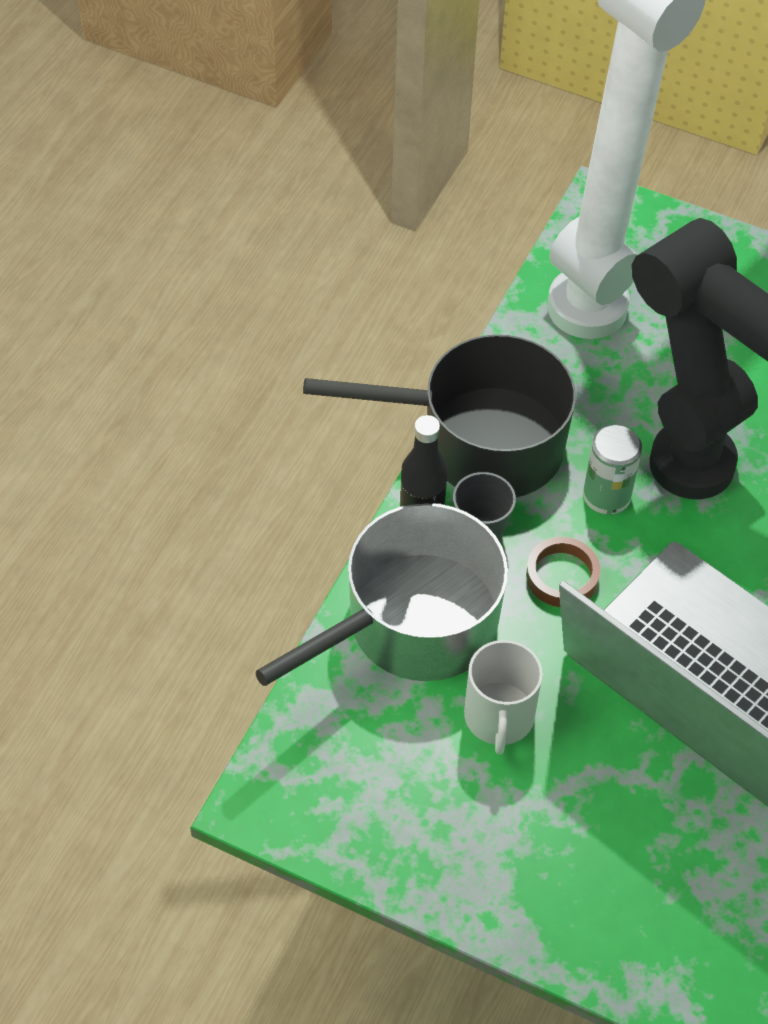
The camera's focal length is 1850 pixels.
the mug near (x=502, y=683) to the laptop near (x=697, y=640) straight line (meters): 0.3
the surface at (x=497, y=629) to the pot near (x=488, y=408) straight line (meters): 0.4
the surface at (x=133, y=23) to the surface at (x=717, y=524) straight line (meters): 2.0
the surface at (x=147, y=415) to the surface at (x=485, y=199) straight line (meters): 0.9
the surface at (x=645, y=274) to the surface at (x=749, y=628) straight line (meters): 0.5
the pot near (x=488, y=408) depth (meters): 2.6
which farther the mug near (x=502, y=683) or the surface at (x=147, y=415): surface at (x=147, y=415)
measured depth of the laptop near (x=697, y=640) (meters): 2.4
